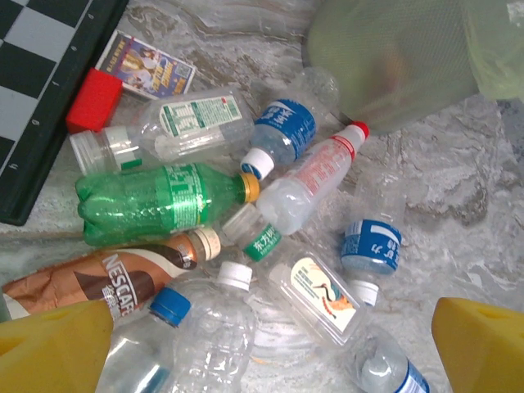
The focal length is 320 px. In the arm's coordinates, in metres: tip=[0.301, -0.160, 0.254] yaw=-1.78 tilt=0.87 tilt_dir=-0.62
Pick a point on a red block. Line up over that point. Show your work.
Red block: pixel (94, 98)
Where the gripper would land: (167, 309)
Gap right in the picture ~ -0.084 m
Gap up in the picture ~ 0.182 m
Picture right, in the arm's axes = (cos(yaw), sin(yaw)) = (cos(-1.78), sin(-1.78)) = (-0.208, -0.978)
Picture up, in the arm's axes = (-sin(yaw), cos(yaw)) = (0.978, -0.208)
Move = gap right * picture right + gap up * picture up = -0.084 * (-0.208, -0.978) + 0.182 * (0.978, -0.208) = (0.195, 0.044) m
New position = tip + move = (0.301, -0.160) + (0.195, 0.044) = (0.496, -0.116) m
Length of the move = sqrt(0.195**2 + 0.044**2) = 0.200 m
Already lined up (within 0.02 m)? 0.200 >= 0.02, so no
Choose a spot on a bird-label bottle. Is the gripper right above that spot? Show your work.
Bird-label bottle: pixel (323, 299)
Where the gripper would land: (167, 309)
Gap right in the picture ~ 0.140 m
Gap up in the picture ~ 0.010 m
Picture right, in the arm's axes = (cos(yaw), sin(yaw)) = (cos(-1.78), sin(-1.78)) = (-0.208, -0.978)
Picture up, in the arm's axes = (-sin(yaw), cos(yaw)) = (0.978, -0.208)
Move = gap right * picture right + gap up * picture up = 0.140 * (-0.208, -0.978) + 0.010 * (0.978, -0.208) = (-0.019, -0.139) m
New position = tip + move = (0.301, -0.160) + (-0.019, -0.139) = (0.282, -0.299) m
Length of the move = sqrt((-0.019)**2 + (-0.139)**2) = 0.140 m
Lined up (within 0.02 m)? 0.140 >= 0.02, so no
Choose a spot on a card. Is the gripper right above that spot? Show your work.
Card: pixel (148, 66)
Where the gripper would land: (167, 309)
Gap right in the picture ~ -0.042 m
Gap up in the picture ~ 0.240 m
Picture right, in the arm's axes = (cos(yaw), sin(yaw)) = (cos(-1.78), sin(-1.78)) = (-0.208, -0.978)
Picture up, in the arm's axes = (-sin(yaw), cos(yaw)) = (0.978, -0.208)
Move = gap right * picture right + gap up * picture up = -0.042 * (-0.208, -0.978) + 0.240 * (0.978, -0.208) = (0.243, -0.009) m
New position = tip + move = (0.301, -0.160) + (0.243, -0.009) = (0.544, -0.169) m
Length of the move = sqrt(0.243**2 + (-0.009)**2) = 0.243 m
Lined up (within 0.02 m)? 0.243 >= 0.02, so no
